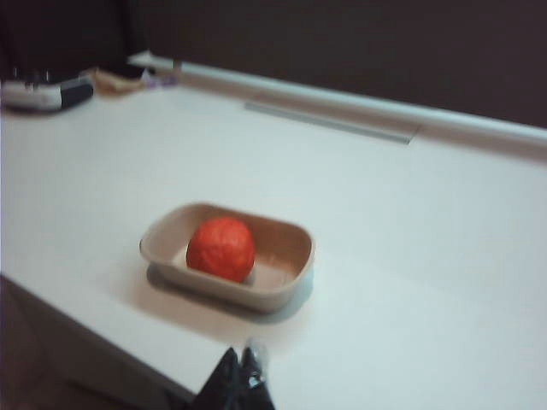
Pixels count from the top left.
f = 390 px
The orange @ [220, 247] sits 29.8 cm from the gripper's fingertips.
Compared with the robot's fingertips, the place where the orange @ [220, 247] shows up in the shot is higher.
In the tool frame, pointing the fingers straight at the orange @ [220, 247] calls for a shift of 5.4 cm left and 15.9 cm down.
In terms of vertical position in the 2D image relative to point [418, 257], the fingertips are further down.
